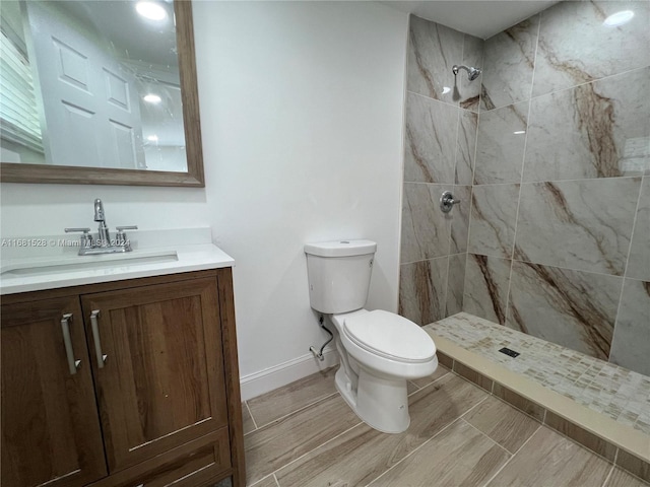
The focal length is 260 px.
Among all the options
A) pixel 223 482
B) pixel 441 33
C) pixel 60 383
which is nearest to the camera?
pixel 60 383

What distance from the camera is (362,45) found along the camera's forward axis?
4.73 ft

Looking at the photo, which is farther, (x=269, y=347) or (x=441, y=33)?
(x=441, y=33)

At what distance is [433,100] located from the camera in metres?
1.72

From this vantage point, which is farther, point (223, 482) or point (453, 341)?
point (453, 341)

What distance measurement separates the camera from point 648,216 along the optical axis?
1330 mm

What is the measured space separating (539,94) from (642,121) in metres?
0.53

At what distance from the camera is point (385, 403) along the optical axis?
3.79 feet

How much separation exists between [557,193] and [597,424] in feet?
4.13

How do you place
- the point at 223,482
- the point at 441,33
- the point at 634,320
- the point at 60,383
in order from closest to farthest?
1. the point at 60,383
2. the point at 223,482
3. the point at 634,320
4. the point at 441,33

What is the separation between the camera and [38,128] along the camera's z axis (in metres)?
0.88

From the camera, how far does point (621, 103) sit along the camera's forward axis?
4.50 feet

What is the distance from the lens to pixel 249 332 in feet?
4.39

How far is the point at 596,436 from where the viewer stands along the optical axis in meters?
1.05

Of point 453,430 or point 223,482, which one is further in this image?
point 453,430

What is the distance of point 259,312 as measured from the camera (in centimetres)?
136

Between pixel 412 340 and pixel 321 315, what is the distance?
23.3 inches

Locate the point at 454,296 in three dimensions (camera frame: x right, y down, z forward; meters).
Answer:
(1.08, 0.44, 2.14)

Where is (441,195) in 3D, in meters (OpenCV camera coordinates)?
(0.85, -0.35, 1.88)

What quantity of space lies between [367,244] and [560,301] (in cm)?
139

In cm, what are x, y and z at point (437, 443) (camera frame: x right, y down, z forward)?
(49, 87, 111)

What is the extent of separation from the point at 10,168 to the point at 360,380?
5.10ft

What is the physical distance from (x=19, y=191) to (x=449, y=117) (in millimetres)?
2242
